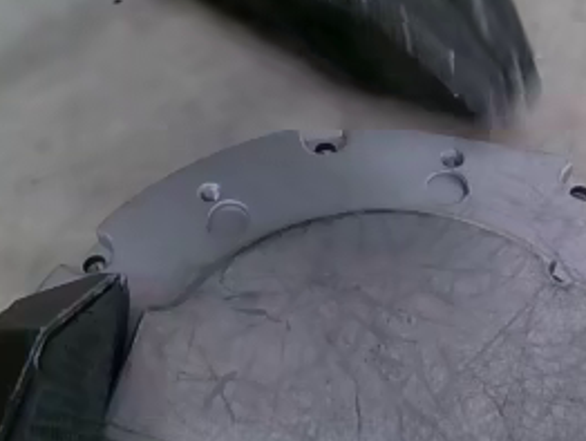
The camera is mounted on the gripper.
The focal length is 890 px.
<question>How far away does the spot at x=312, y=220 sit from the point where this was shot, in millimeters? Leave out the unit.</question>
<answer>105</answer>
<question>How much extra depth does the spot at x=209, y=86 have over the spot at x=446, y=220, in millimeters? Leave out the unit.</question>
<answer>34</answer>
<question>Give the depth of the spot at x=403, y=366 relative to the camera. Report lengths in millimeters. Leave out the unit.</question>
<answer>93</answer>
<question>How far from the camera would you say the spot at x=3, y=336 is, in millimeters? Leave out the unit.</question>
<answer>79</answer>
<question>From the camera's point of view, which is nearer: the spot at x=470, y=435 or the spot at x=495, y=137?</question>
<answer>spot at x=470, y=435</answer>
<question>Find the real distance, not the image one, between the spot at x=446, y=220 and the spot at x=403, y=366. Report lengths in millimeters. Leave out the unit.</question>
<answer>20</answer>
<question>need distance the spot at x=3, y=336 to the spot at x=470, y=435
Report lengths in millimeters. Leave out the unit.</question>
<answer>46</answer>
